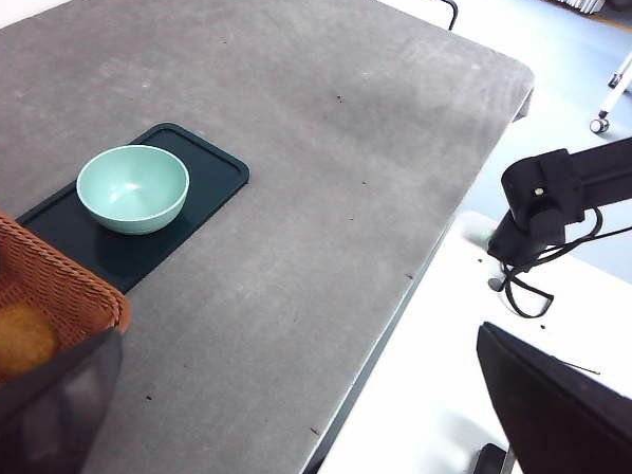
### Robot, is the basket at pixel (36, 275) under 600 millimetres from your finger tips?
Yes.

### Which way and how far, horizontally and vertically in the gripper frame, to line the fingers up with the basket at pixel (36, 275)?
Left 266 millimetres, down 147 millimetres.

